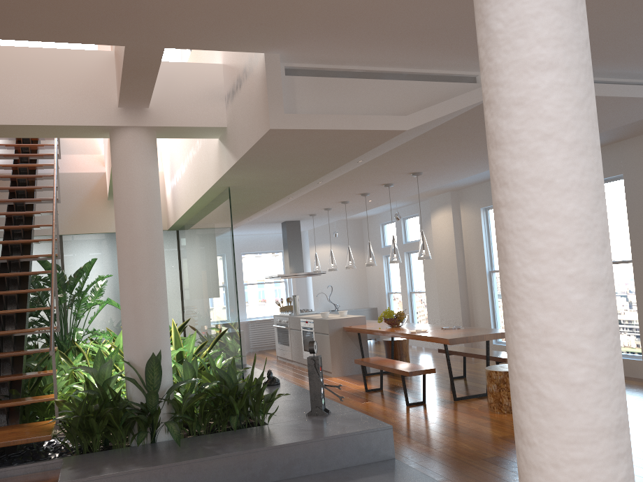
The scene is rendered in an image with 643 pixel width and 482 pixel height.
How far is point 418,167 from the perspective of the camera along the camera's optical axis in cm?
670

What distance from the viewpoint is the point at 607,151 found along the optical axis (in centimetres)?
732

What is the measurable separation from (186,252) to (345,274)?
617cm

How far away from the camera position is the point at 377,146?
4236mm

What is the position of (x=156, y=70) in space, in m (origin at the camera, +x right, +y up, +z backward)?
(-0.98, 1.01, -3.69)

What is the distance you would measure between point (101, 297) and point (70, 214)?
1.17m

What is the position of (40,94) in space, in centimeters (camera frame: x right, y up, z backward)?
(-189, 98, -418)

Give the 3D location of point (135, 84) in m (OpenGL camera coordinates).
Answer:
(-1.16, 0.98, -3.90)

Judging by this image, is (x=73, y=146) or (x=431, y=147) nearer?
(x=431, y=147)

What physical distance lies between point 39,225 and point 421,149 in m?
3.86

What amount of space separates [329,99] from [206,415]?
91.3 inches

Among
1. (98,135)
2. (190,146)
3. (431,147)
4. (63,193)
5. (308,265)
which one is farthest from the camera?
(308,265)

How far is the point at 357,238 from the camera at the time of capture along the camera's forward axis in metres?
13.9

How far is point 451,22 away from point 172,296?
20.6 feet

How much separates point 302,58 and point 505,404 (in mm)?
3856

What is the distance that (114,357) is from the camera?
455 centimetres

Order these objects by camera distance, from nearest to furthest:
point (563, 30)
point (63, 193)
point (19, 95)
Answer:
point (563, 30) → point (19, 95) → point (63, 193)

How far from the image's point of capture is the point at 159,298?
4.37m

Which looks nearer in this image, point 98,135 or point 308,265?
point 98,135

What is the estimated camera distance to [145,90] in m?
4.03

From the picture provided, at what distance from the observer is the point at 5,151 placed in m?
8.17

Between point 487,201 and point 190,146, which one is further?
point 487,201

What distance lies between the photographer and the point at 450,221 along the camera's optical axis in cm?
1033
